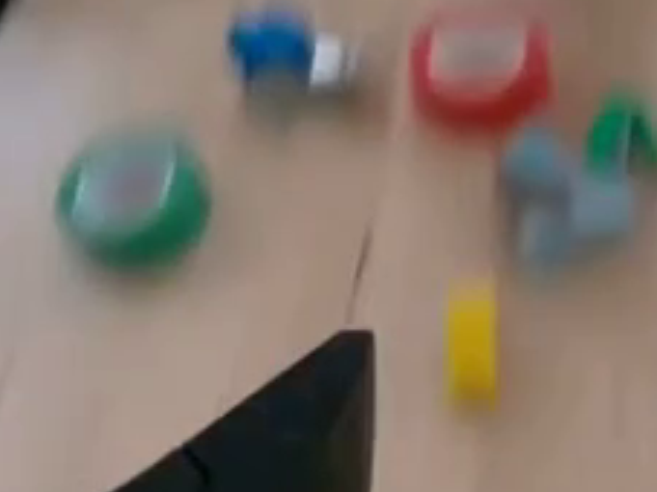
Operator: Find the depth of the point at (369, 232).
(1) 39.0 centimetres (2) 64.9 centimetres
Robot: (1) 39.0 centimetres
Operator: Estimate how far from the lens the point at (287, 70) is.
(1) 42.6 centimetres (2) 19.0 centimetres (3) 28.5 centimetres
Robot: (1) 42.6 centimetres
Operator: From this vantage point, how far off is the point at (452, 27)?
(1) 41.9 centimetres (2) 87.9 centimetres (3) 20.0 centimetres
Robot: (1) 41.9 centimetres
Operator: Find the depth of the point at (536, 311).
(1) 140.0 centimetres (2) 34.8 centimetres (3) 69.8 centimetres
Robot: (2) 34.8 centimetres
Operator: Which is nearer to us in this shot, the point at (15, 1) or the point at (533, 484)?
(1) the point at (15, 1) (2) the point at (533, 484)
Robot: (2) the point at (533, 484)
